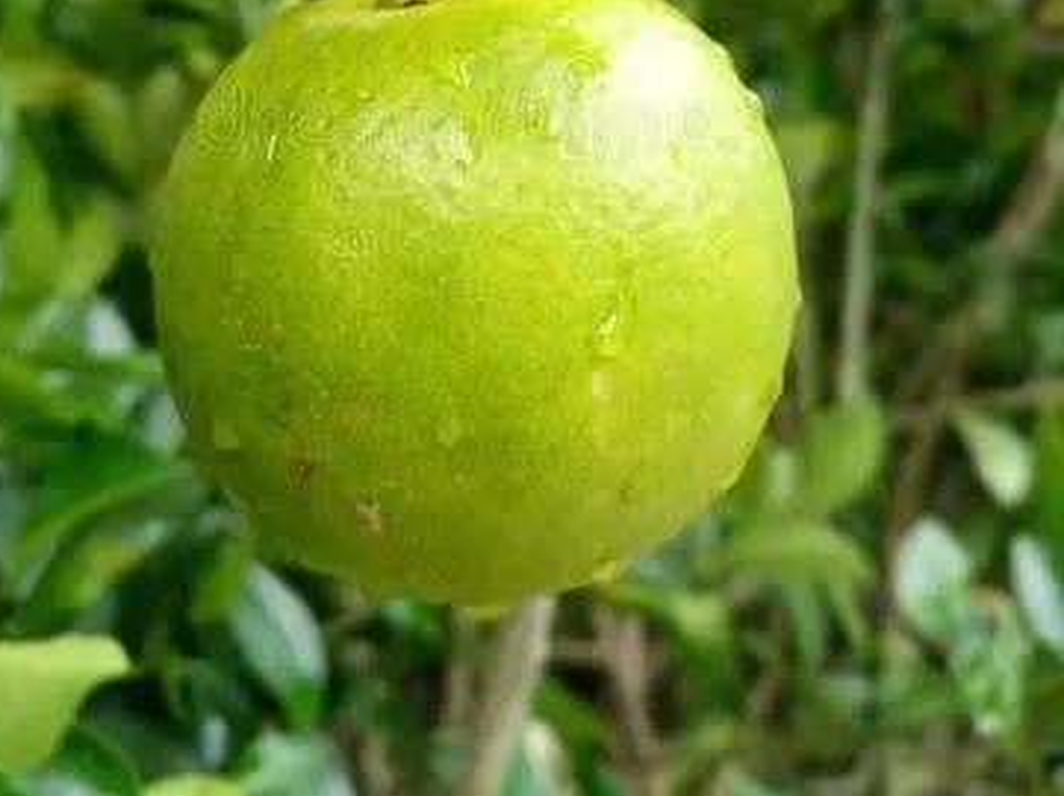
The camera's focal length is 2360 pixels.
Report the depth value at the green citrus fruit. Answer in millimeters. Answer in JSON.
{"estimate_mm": 245}
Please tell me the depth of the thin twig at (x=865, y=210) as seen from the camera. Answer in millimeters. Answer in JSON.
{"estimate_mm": 579}
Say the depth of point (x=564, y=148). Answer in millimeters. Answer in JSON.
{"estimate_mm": 249}
